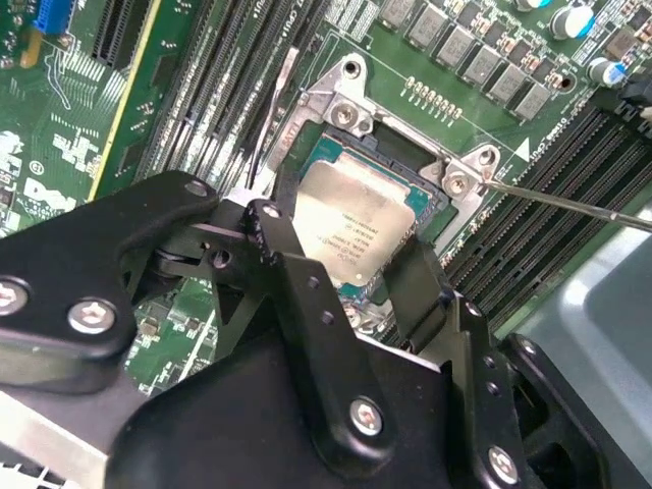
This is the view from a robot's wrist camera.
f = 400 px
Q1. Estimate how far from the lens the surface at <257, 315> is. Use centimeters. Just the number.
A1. 9.4

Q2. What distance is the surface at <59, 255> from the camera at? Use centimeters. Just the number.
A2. 6.6

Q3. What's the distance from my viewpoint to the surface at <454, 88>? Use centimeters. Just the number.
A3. 13.3

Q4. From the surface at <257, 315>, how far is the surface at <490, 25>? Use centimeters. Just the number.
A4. 11.1

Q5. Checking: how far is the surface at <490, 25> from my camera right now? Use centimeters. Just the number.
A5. 12.3

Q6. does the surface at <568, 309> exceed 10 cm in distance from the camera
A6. Yes

